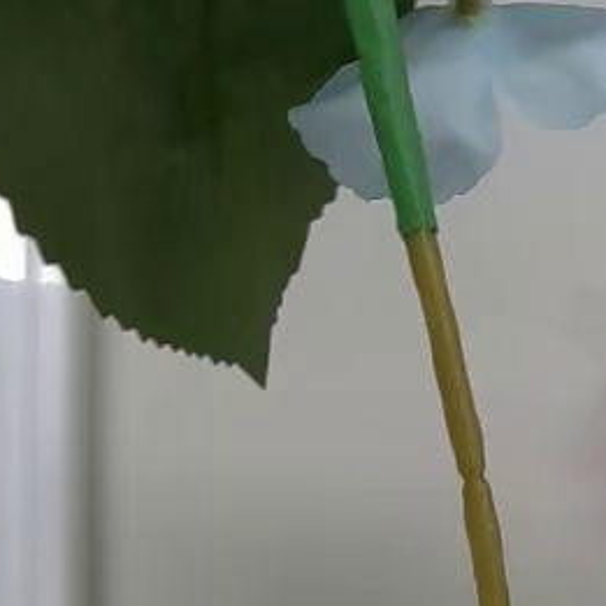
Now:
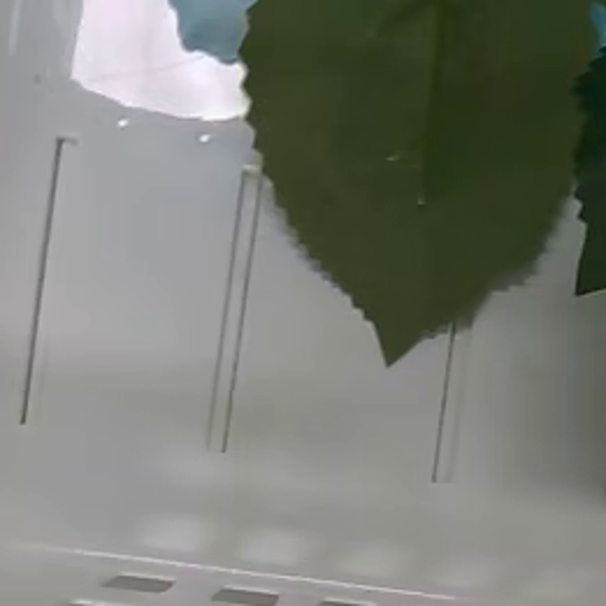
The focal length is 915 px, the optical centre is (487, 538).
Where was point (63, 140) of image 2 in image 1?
out of view
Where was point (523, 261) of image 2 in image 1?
out of view
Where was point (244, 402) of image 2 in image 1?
out of view
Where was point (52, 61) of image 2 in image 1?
out of view
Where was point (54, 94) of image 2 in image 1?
out of view
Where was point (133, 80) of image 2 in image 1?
out of view
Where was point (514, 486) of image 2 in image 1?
out of view
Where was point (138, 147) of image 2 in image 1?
out of view
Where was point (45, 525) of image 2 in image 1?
out of view
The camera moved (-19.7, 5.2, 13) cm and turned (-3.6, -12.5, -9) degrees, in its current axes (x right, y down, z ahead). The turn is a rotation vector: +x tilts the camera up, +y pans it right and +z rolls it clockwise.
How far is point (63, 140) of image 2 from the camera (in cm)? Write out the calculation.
Match in image 1: out of view, so can't triangulate
Depth by eye ≈ 23.4 cm
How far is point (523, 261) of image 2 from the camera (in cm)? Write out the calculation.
Match in image 1: out of view, so can't triangulate
Depth by eye ≈ 25.1 cm
